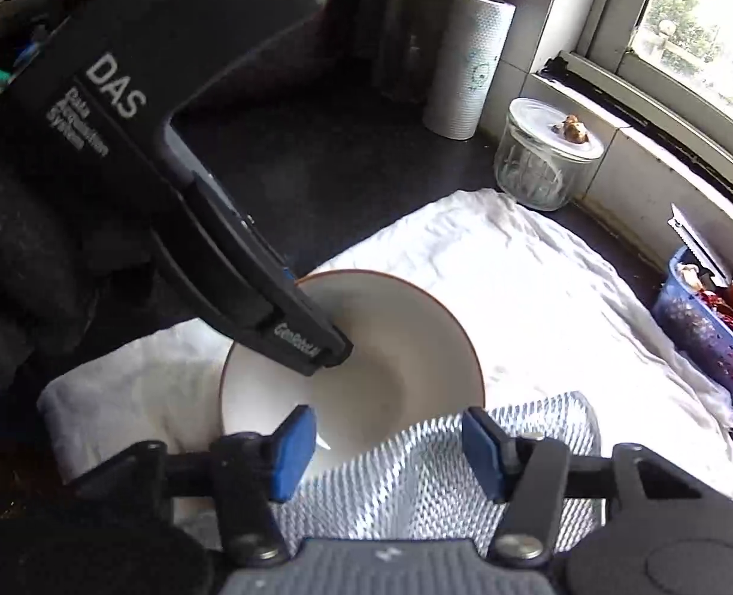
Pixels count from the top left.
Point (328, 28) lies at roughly 46.1cm from the camera.
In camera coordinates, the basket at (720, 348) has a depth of 28.5cm.
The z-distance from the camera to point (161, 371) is 24.6cm.
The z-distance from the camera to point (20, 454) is 19.1cm.
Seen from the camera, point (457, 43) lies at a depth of 42.8cm.
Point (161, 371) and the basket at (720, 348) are 42.0cm apart.
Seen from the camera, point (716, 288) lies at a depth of 32.5cm.
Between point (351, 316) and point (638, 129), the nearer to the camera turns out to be point (351, 316).
